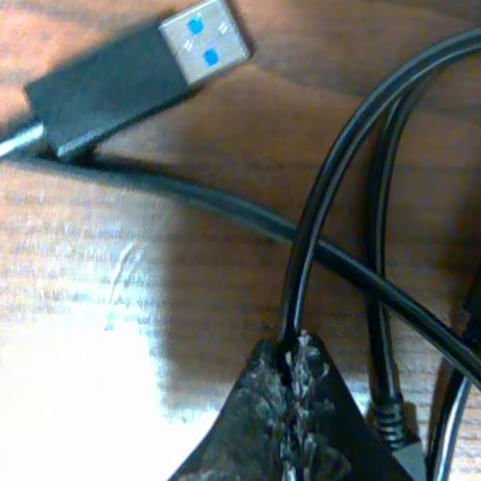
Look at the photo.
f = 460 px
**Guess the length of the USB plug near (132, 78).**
Approximately 0.040 meters

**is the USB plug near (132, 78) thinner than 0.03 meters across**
Yes

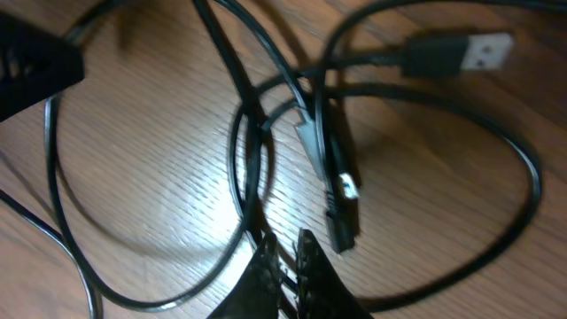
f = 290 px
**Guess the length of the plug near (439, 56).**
Approximately 0.037 meters

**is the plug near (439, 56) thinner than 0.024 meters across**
Yes

